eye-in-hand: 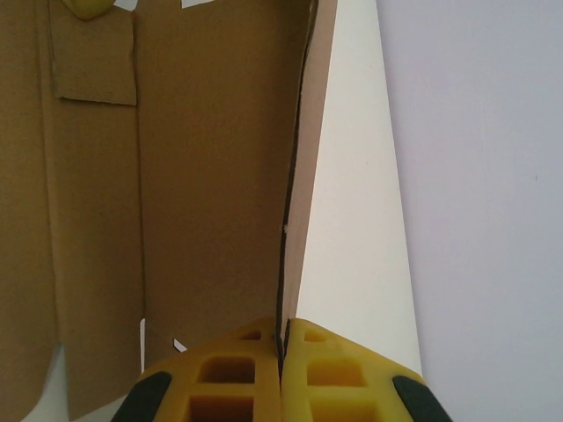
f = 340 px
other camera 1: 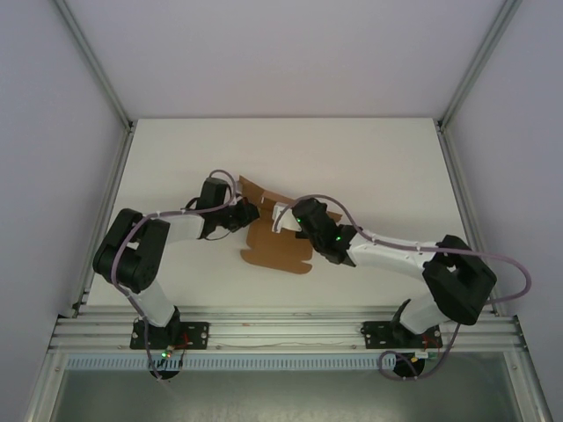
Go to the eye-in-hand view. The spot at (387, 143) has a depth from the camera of 49.6 centimetres.
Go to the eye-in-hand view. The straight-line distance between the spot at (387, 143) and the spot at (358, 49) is 13.5 centimetres.
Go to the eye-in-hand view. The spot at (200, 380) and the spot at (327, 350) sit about 2.7 centimetres from each other.
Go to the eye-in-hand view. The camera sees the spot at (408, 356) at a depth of 54.2 centimetres.
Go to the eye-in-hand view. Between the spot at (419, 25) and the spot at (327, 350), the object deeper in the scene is the spot at (419, 25).
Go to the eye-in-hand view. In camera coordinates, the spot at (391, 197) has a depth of 50.2 centimetres.
